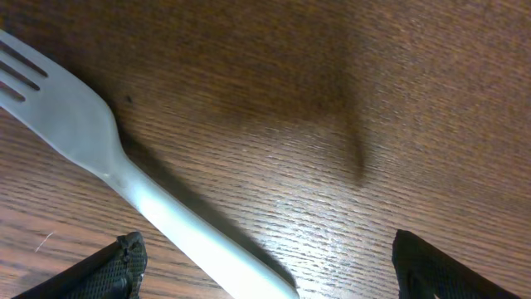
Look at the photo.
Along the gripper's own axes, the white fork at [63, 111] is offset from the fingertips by sixty-nine millimetres to the left, forty-four millimetres up and seventeen millimetres forward.
